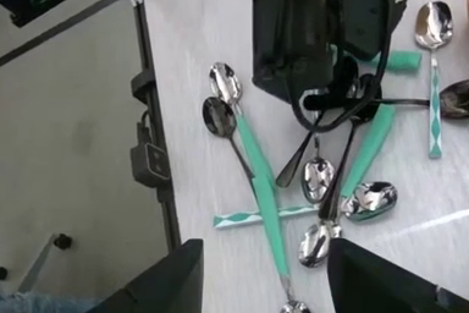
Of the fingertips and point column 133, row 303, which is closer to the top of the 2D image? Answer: the fingertips
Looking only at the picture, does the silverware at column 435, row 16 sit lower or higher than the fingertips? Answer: higher
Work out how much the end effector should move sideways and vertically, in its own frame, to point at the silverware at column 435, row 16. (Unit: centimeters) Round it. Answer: right 22 cm / up 8 cm
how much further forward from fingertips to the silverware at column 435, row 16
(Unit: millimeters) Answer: 367 mm
